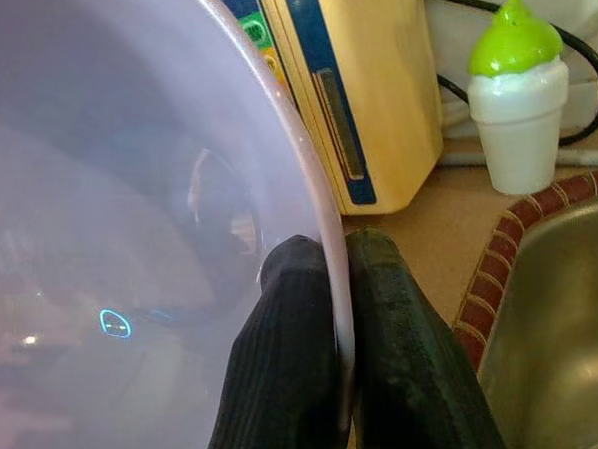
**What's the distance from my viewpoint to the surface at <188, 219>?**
Somewhere near 12.2 centimetres.

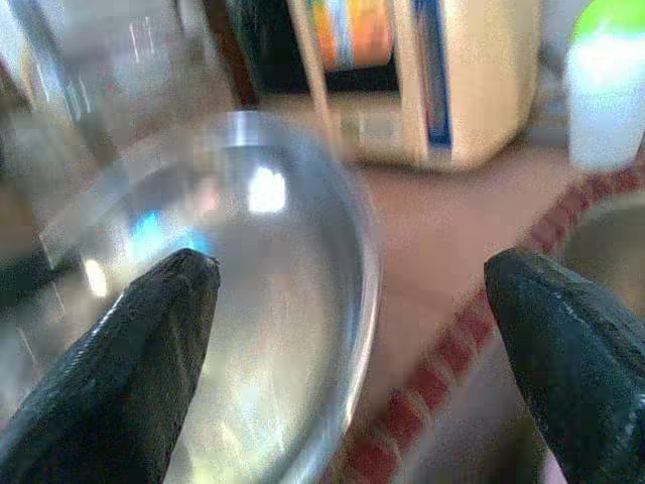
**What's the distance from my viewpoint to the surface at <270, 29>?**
Somewhere near 32.8 centimetres.

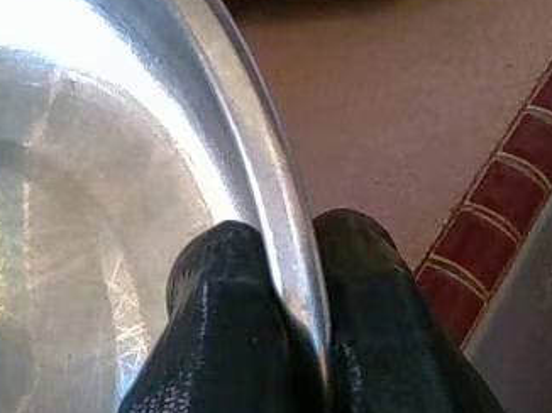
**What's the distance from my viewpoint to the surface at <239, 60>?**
Somewhere near 7.7 centimetres.

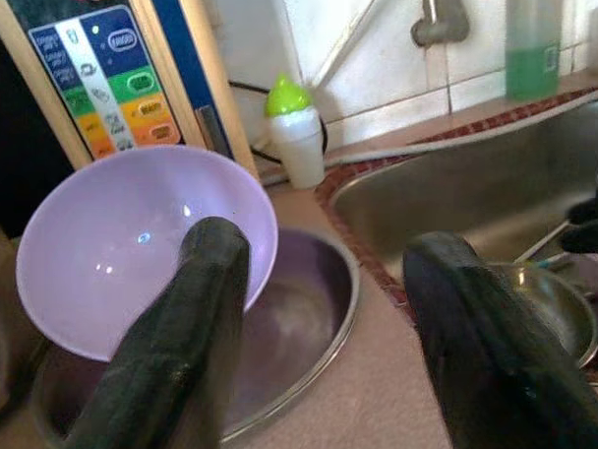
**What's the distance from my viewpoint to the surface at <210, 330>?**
Somewhere near 6.3 centimetres.

